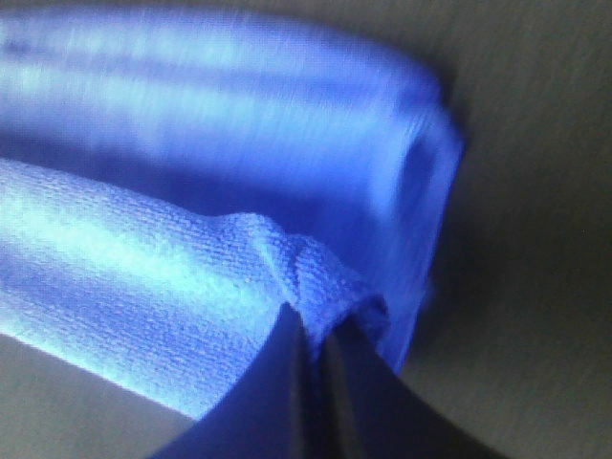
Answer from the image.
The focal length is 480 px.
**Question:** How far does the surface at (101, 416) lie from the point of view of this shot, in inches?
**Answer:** 9.1

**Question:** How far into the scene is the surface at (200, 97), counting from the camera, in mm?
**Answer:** 181

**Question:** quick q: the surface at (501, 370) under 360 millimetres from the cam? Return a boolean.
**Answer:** True

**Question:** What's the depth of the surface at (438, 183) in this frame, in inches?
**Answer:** 6.1

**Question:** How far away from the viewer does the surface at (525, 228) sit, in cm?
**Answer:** 14.7

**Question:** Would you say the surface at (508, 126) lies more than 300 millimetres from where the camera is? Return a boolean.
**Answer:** False

